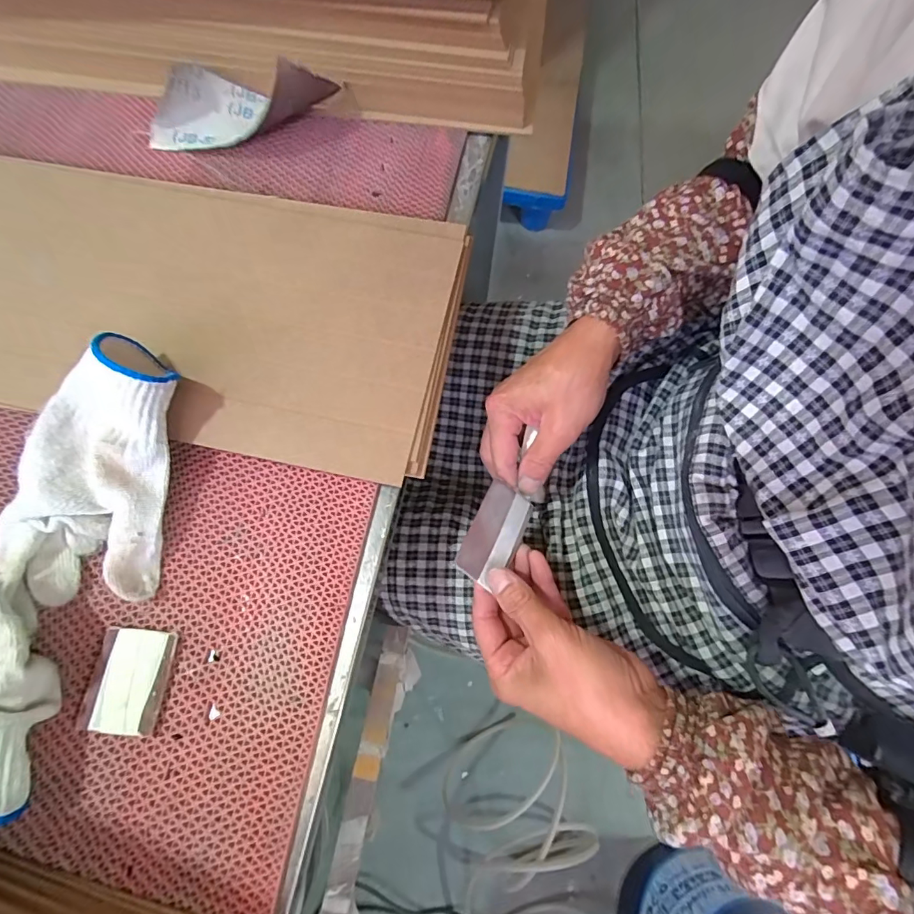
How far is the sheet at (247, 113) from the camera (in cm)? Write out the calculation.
Edge pixels: (158, 103), (337, 92)
Physical span ≈ 15.4 cm
Apparent span = √((337 - 158)² + (103 - 92)²) = 179 px
Focal length ≈ 460 px
Distance from the camera = focal length · physical span / apparent span = 460 · 15.4 / 179 = 39.6 cm
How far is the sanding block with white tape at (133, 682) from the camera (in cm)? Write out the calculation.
Edge pixels: (140, 628), (114, 736)
Physical span ≈ 6.7 cm
Apparent span = √((140 - 114)² + (736 - 628)²) = 111 px
Distance from the camera = focal length · physical span / apparent span = 460 · 6.7 / 111 = 27.8 cm
